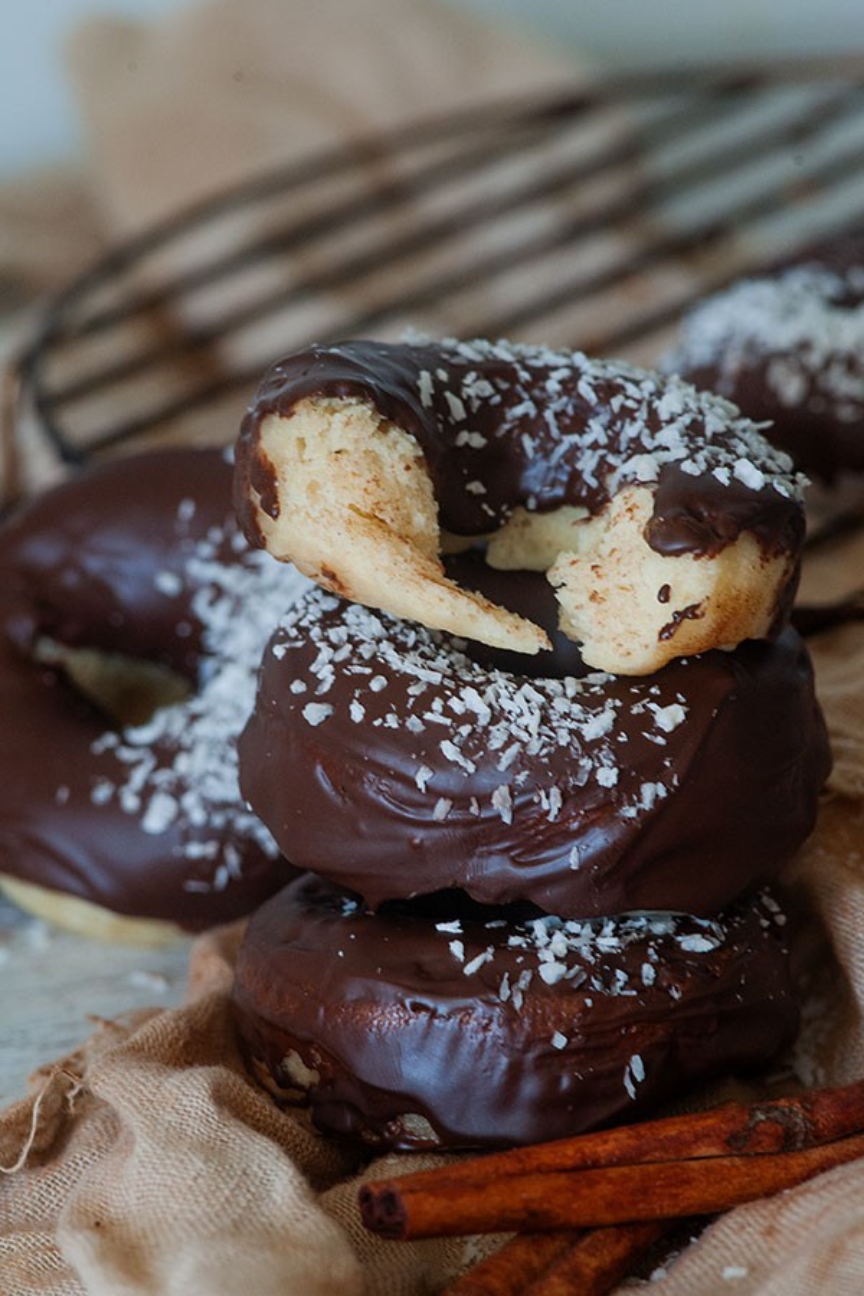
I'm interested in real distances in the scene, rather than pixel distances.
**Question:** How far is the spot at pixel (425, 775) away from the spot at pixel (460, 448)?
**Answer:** 54 millimeters.

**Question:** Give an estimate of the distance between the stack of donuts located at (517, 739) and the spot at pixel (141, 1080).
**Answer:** 75 millimeters.

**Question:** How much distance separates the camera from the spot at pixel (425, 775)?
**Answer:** 325 millimeters.

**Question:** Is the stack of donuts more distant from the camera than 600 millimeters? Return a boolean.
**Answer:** False

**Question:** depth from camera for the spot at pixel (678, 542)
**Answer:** 325 millimeters.

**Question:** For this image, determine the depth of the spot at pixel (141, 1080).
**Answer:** 344 millimeters.

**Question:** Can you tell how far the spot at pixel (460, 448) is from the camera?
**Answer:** 351 millimeters.

